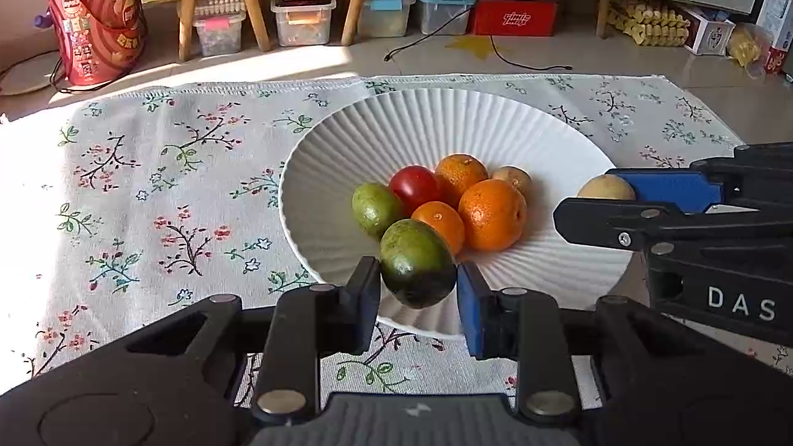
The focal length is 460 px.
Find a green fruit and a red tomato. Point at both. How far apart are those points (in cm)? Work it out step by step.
Green fruit: pixel (419, 271), depth ≈ 14.5 cm
Red tomato: pixel (416, 186), depth ≈ 25.8 cm
Difference in the image plane ≈ 2.2 cm
Depth difference = 25.8 - 14.5 = 11.3 cm
Straight-line distance = √(difference in the image plane² + depth difference²) = √(2.2² + 11.3²) = 11.5 cm
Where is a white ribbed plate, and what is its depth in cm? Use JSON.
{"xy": [375, 136], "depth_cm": 30.8}
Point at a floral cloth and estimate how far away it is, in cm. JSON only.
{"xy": [99, 216], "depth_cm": 24.9}
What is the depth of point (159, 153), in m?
0.301
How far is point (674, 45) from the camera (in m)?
1.521
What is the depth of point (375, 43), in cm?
122.7
